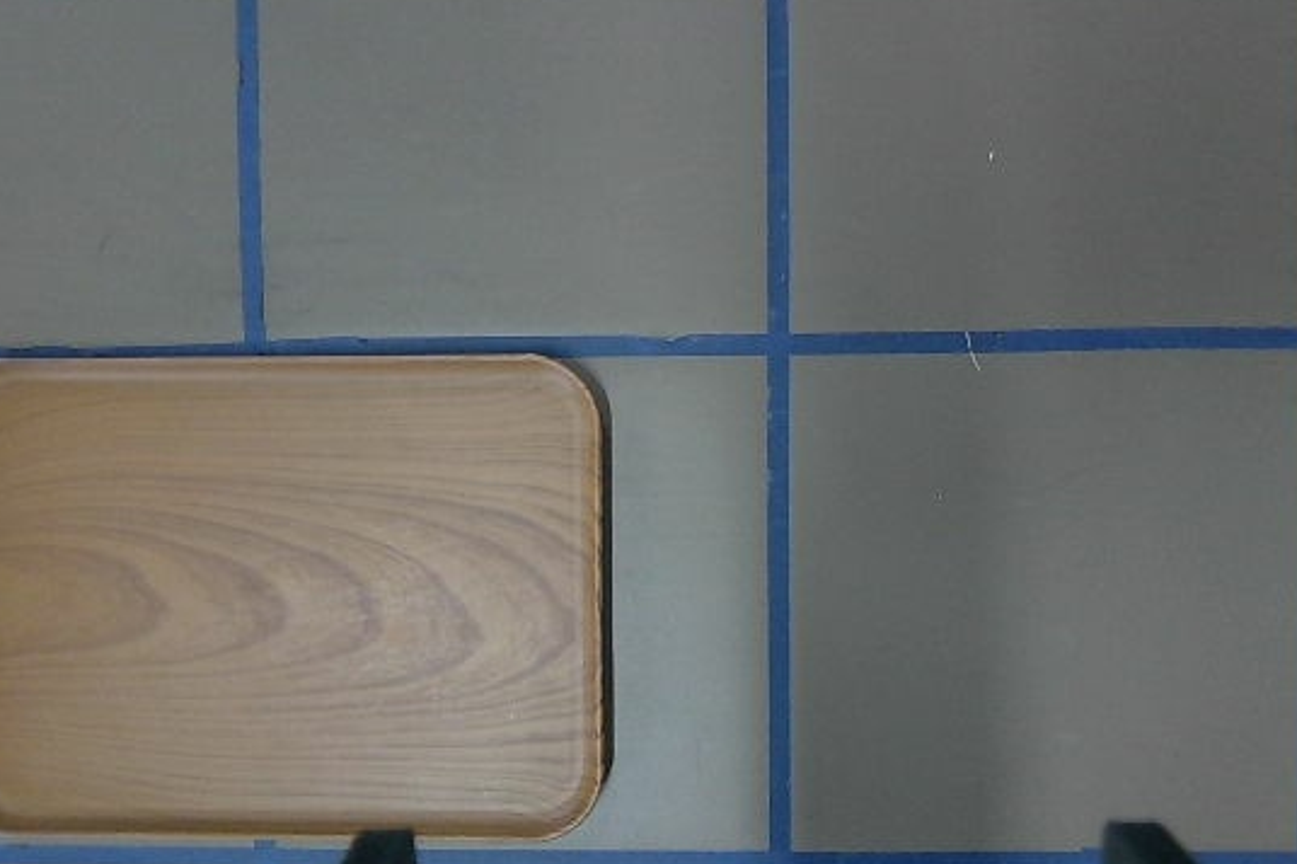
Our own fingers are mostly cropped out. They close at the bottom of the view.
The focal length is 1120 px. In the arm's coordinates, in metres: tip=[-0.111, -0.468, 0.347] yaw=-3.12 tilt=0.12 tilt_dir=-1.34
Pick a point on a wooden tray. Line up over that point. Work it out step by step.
Wooden tray: pixel (262, 594)
Going straight down, the gripper lands at: (720, 582)
Gap right in the image: about -0.214 m
Gap up in the image: about -0.002 m
Image right, in the arm's axes = (cos(yaw), sin(yaw)) = (cos(-3.12), sin(-3.12)) = (-1.000, -0.022)
Image up, in the arm's axes = (-sin(yaw), cos(yaw)) = (0.022, -1.000)
Move = gap right * image right + gap up * image up = -0.214 * (-1.000, -0.022) + (-0.002) * (0.022, -1.000) = (0.214, 0.007) m
New position = tip + move = (-0.111, -0.468) + (0.214, 0.007) = (0.103, -0.461) m
Distance to move = sqrt(0.214^2 + 0.007^2) = 0.214 m
Lined up before moving (within 0.02 m)? 0.214 >= 0.02, so no
